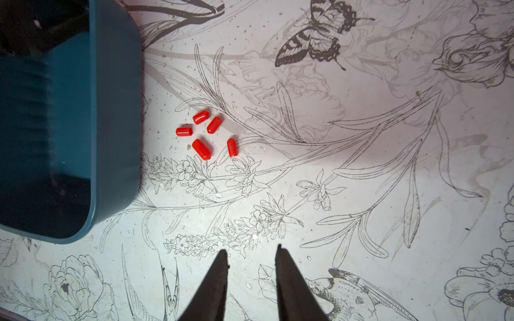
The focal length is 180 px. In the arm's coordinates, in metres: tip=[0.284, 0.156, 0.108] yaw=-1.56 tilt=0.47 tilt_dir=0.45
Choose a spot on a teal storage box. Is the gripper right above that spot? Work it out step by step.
Teal storage box: pixel (70, 92)
Where the gripper would land: (273, 203)
Offset right in the image ≈ -0.265 m
Offset up in the image ≈ 0.119 m
Image right, in the arm's axes = (cos(yaw), sin(yaw)) = (cos(-1.56), sin(-1.56)) = (0.011, -1.000)
Image up, in the arm's axes = (-sin(yaw), cos(yaw)) = (1.000, 0.011)
Move = offset right × image right + offset up × image up = -0.265 × (0.011, -1.000) + 0.119 × (1.000, 0.011) = (0.116, 0.266) m
Goal = tip + move = (0.284, 0.156) + (0.116, 0.266) = (0.400, 0.422) m
Distance to move = √(0.116² + 0.266²) = 0.290 m
Lined up (within 0.02 m)? 0.290 ≥ 0.02, so no
